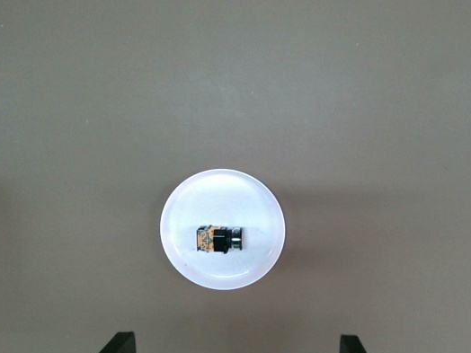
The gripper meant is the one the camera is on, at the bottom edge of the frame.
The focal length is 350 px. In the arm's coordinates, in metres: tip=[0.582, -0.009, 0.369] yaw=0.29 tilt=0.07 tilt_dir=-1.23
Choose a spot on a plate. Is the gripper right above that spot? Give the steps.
Plate: at (182, 202)
Spot straight below the gripper: (253, 212)
Error right in the picture ≈ -0.106 m
Error up in the picture ≈ 0.016 m
Picture right, in the arm's axes = (cos(yaw), sin(yaw)) = (cos(0.29), sin(0.29)) = (0.958, 0.286)
Picture up, in the arm's axes = (-sin(yaw), cos(yaw)) = (-0.286, 0.958)
Move = error right · picture right + error up · picture up = -0.106 · (0.958, 0.286) + 0.016 · (-0.286, 0.958) = (-0.106, -0.015) m
Goal = tip + move = (0.582, -0.009) + (-0.106, -0.015) = (0.476, -0.024) m
Length of the move = √((-0.106)² + (-0.015)²) = 0.107 m
Lined up (within 0.02 m)? 0.107 ≥ 0.02, so no
